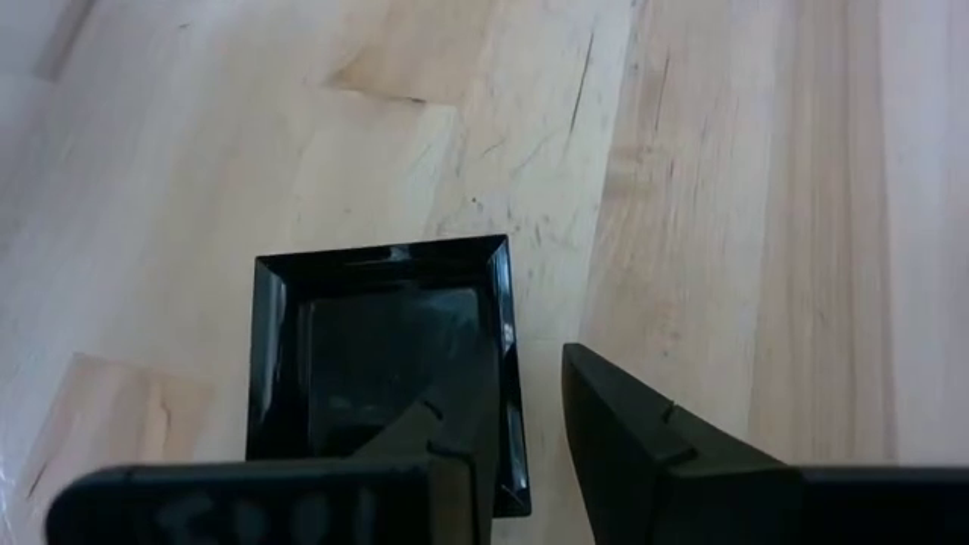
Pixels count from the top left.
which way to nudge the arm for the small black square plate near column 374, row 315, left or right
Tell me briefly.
Left!

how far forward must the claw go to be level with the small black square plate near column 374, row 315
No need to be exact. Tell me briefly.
Approx. 23mm.

